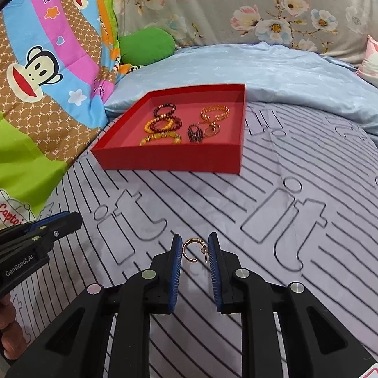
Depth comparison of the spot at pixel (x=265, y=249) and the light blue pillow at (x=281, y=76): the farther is the light blue pillow at (x=281, y=76).
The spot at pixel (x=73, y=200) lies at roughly 26.9 centimeters from the camera.
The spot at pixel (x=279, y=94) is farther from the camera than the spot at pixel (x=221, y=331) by 20.4 centimeters.
